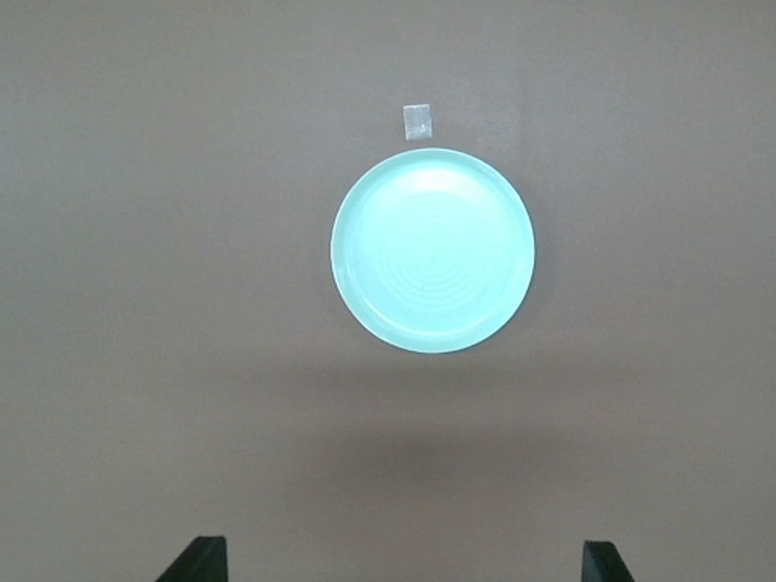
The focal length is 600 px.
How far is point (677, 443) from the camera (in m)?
0.586
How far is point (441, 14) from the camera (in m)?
0.528
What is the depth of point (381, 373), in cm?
58.0
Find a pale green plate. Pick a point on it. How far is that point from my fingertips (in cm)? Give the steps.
Where the fingertips would meet: at (406, 553), depth ≈ 16.4 cm
Pale green plate: at (432, 252), depth ≈ 55.9 cm
Forward = object depth − fingertip depth = 55.9 − 16.4 = 39.5 cm
Right of the fingertips ≈ -0.1 cm
Down from the fingertips ≈ -13.1 cm
Total distance = √(forward² + right² + down²) = √(39.5² + (-0.1)² + (-13.1)²) = 41.6 cm
